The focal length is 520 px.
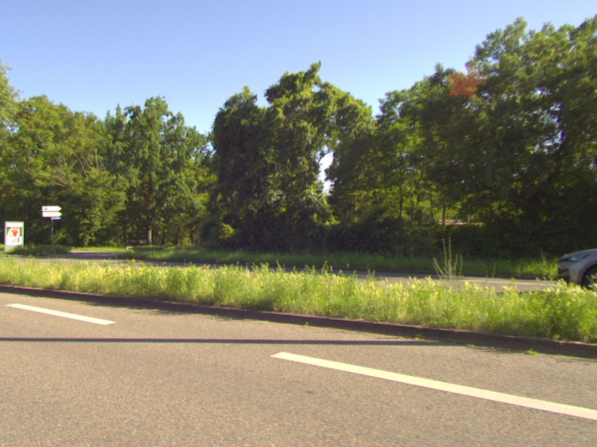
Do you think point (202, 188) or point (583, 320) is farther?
point (202, 188)

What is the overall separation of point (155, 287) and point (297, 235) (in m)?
23.5

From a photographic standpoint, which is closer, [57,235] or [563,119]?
[563,119]

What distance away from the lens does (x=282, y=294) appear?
8200 mm

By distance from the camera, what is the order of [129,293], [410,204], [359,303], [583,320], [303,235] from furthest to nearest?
[410,204] > [303,235] > [129,293] > [359,303] > [583,320]

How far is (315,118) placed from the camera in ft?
102

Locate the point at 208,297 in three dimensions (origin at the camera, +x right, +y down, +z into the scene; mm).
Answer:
(-1586, 1272, 8978)

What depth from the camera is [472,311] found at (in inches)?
289

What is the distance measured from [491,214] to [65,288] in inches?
1102

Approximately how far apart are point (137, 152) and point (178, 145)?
540 centimetres

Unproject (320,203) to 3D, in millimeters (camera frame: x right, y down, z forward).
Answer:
(1275, -1181, 32934)

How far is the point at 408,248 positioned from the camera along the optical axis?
94.2ft

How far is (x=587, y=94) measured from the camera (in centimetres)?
2197

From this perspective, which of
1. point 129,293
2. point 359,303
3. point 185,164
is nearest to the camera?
point 359,303

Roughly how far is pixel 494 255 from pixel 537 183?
3696 mm

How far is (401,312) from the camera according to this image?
771cm

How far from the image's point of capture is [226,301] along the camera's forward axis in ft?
27.8

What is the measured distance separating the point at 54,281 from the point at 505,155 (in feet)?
60.8

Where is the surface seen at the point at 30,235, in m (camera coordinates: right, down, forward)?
(-25.93, 1.16, 46.55)

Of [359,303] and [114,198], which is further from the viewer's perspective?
[114,198]

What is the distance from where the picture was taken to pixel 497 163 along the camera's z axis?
74.7ft

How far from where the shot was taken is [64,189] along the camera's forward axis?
48.4 m

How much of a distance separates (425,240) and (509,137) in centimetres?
902
